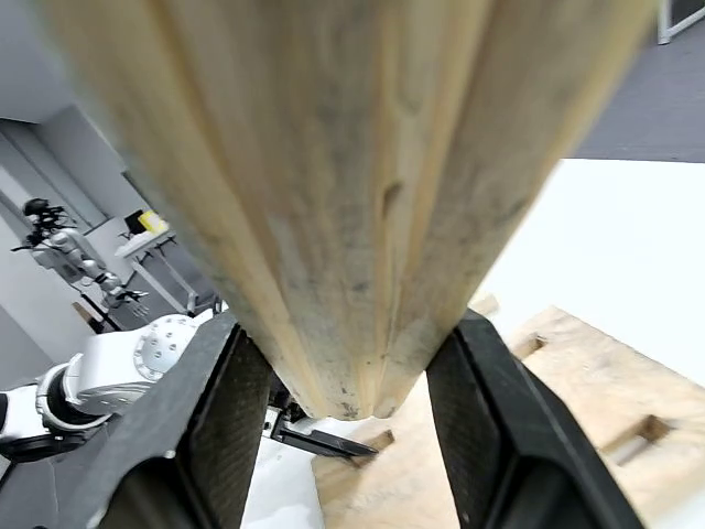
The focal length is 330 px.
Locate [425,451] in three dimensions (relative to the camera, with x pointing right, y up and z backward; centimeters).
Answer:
(5.3, -11.7, -23.6)

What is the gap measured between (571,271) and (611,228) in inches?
2.79

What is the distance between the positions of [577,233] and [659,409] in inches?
8.85

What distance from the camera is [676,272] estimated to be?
0.269 metres

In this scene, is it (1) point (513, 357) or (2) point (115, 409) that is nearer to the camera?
(1) point (513, 357)

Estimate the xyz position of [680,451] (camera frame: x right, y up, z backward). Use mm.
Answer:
(173, -87, -171)

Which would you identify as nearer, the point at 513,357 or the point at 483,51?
the point at 483,51

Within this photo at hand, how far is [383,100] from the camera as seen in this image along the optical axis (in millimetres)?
36

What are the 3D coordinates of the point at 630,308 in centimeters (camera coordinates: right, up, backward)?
(22.4, -1.8, -26.7)

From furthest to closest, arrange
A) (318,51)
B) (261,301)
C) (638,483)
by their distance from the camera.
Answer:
1. (638,483)
2. (261,301)
3. (318,51)

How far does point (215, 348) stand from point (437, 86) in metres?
0.058

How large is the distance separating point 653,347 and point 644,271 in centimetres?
8.3

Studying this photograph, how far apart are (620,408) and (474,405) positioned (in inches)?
7.84

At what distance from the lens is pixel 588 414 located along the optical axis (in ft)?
0.660

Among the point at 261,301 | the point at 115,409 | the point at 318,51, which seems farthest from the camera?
the point at 115,409

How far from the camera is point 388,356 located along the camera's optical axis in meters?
0.076

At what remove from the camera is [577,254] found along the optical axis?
1.108 feet

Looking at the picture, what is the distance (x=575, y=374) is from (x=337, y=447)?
176 mm

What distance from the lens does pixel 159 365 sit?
0.915 feet

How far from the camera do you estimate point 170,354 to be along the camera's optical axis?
279 millimetres

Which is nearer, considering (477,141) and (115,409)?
(477,141)

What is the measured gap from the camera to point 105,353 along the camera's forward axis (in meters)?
0.283

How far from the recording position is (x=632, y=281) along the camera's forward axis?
11.18 inches
